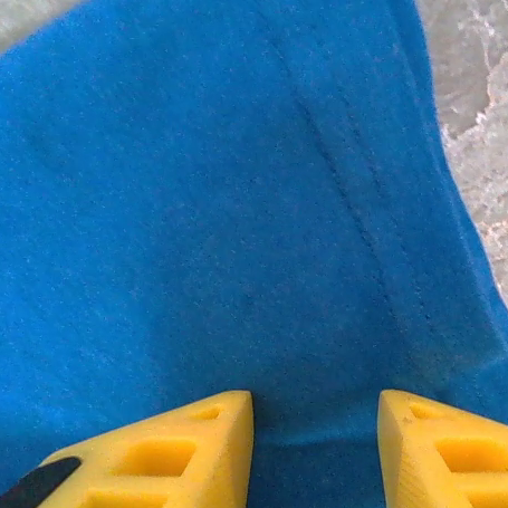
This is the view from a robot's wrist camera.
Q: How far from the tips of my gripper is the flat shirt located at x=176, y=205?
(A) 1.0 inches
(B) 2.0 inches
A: B
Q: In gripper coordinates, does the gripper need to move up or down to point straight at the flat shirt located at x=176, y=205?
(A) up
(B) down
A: A
